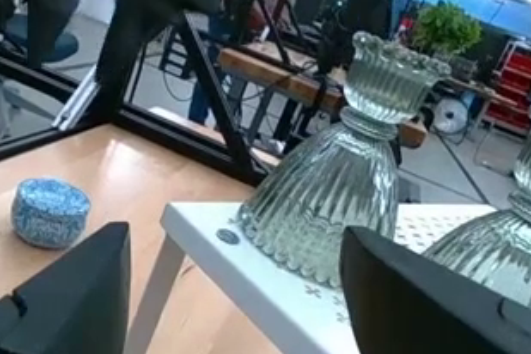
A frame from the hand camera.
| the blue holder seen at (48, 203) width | 6cm |
